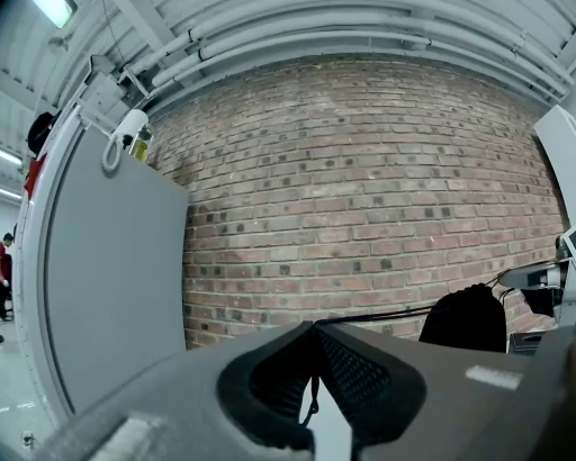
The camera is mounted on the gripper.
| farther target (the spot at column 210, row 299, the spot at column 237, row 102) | The spot at column 237, row 102. |
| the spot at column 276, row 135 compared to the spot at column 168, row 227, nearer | The spot at column 168, row 227. |
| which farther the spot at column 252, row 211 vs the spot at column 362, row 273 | The spot at column 252, row 211. |
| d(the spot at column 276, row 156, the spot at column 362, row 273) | 23.3 inches. |
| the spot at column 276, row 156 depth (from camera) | 28.1 inches. |
